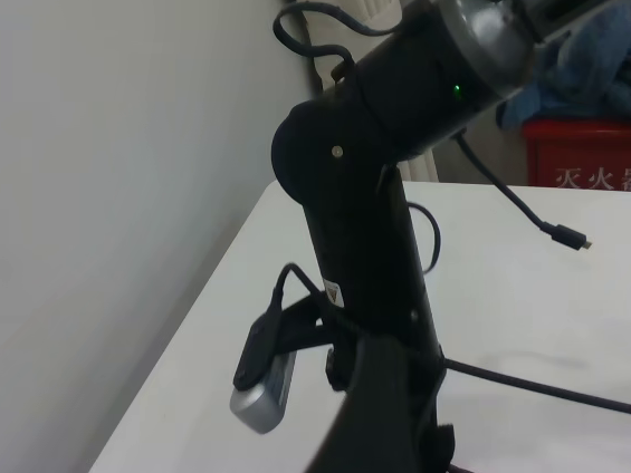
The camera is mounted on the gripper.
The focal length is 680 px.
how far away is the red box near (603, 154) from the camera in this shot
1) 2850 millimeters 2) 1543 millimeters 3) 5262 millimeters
2
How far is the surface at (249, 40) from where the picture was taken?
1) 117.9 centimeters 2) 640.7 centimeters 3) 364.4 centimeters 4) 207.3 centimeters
1
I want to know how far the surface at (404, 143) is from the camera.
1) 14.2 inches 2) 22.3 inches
1
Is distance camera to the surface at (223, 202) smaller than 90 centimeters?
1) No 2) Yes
1
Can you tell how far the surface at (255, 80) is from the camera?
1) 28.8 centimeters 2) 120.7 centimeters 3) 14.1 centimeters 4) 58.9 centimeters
2
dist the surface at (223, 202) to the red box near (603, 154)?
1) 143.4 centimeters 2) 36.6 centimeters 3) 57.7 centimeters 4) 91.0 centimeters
4
